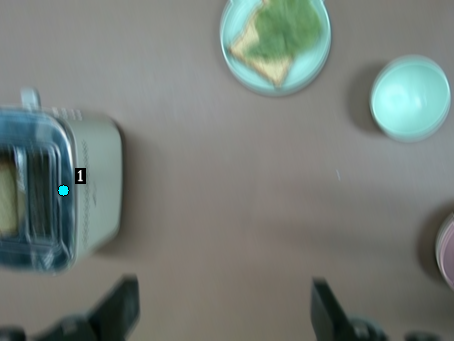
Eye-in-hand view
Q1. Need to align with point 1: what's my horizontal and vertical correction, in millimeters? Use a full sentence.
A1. The end effector points straight at point 1 after shifting 259 millimeters left and 30 millimeters up.

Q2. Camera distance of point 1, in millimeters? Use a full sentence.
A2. The camera depth at point 1 is 433 millimeters.

